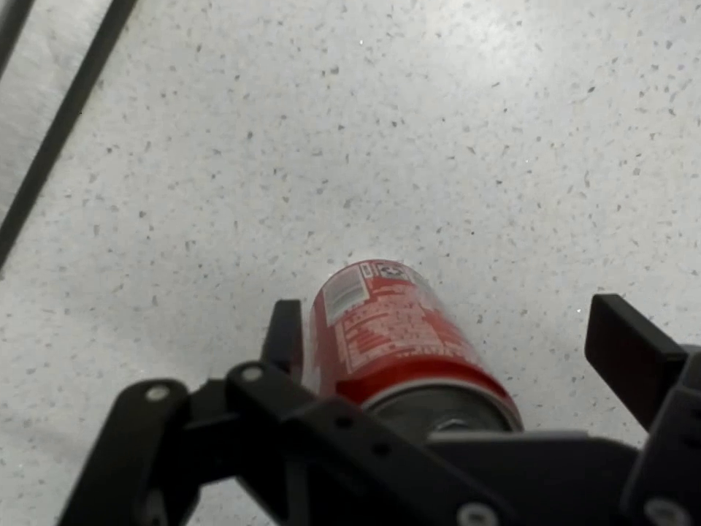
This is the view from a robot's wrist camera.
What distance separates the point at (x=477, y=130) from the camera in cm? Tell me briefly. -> Its depth is about 21.7 centimetres.
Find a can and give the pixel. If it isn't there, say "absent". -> (x=398, y=328)
